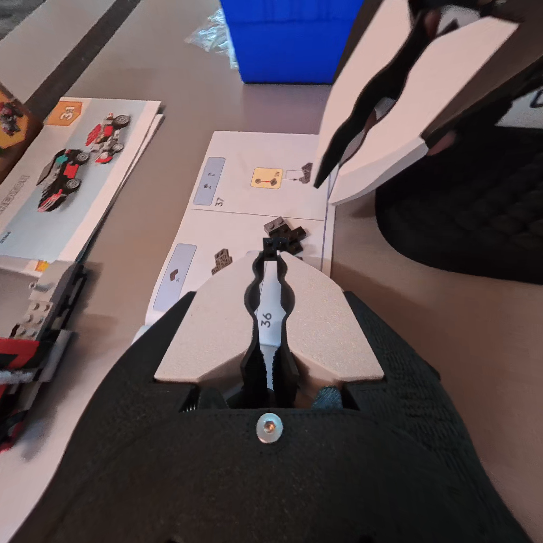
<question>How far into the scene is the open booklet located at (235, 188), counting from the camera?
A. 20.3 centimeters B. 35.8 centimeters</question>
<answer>A. 20.3 centimeters</answer>
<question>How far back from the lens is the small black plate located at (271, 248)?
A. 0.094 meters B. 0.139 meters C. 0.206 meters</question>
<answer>B. 0.139 meters</answer>
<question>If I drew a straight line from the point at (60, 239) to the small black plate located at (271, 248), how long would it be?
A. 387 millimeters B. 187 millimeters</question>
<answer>B. 187 millimeters</answer>
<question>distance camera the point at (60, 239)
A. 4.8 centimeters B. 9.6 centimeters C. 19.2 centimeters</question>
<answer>C. 19.2 centimeters</answer>
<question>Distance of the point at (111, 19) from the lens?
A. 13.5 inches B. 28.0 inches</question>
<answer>A. 13.5 inches</answer>
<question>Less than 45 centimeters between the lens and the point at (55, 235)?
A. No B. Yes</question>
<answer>B. Yes</answer>
